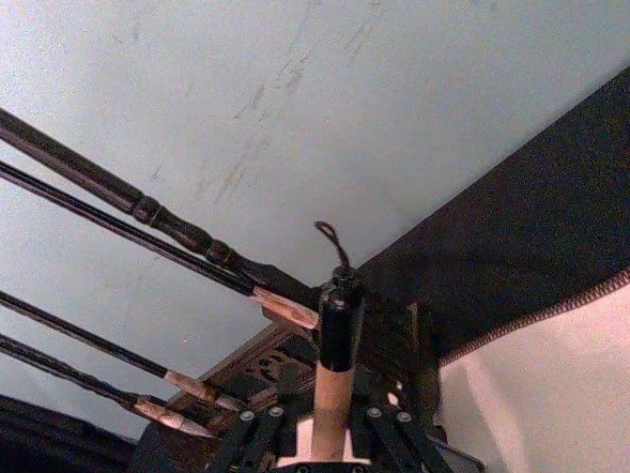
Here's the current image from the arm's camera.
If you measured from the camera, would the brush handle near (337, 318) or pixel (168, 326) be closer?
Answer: The brush handle near (337, 318), it seems.
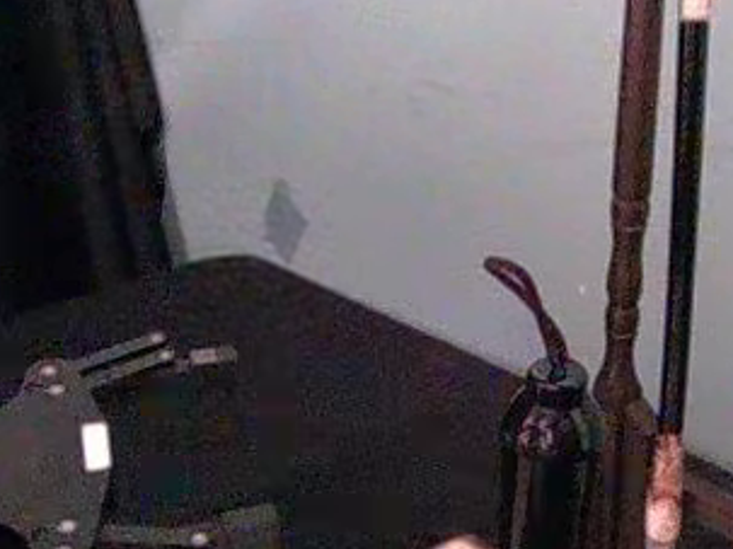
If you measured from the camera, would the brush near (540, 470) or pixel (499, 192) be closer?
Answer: The brush near (540, 470), it seems.
